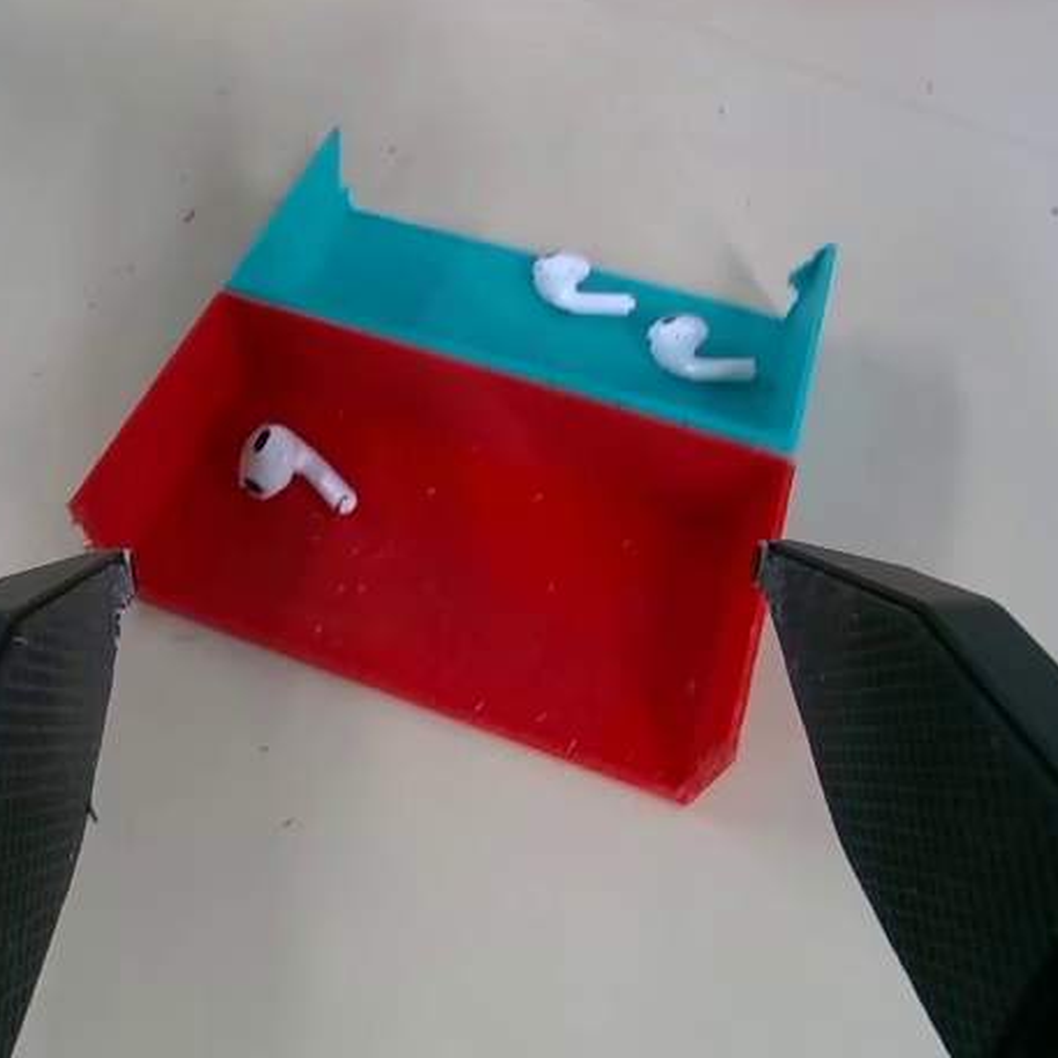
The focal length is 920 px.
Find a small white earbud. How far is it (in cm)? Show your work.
Position in the image: (563, 272)
Edges: (541, 260), (607, 313)
Apparent size = sqrt((607 - 541)^2 + (313 - 260)^2) = 85 px
Actual size: about 2.6 cm
Depth = focal length * actual size / apparent size = 920 * 2.6 / 85 = 28.1 cm
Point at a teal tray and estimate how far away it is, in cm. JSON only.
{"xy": [454, 295], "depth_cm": 27.7}
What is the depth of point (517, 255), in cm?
28.8
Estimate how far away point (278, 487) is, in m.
0.233
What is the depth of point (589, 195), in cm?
31.0
